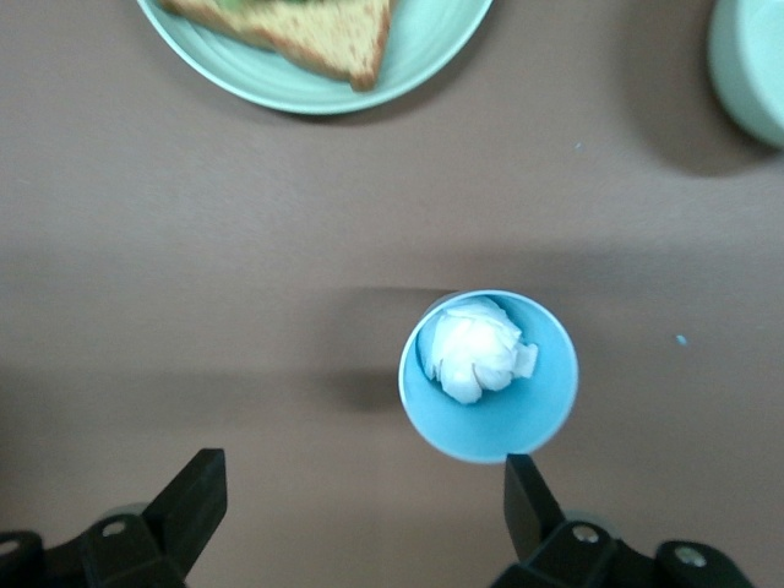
1. Which lateral direction should the end effector move to get clear of the paler blue cup @ (x=490, y=425)?
left
2. right or left: which way should the crumpled white wad @ (x=475, y=354) be moved, in this photo, to come into line with the gripper?
left
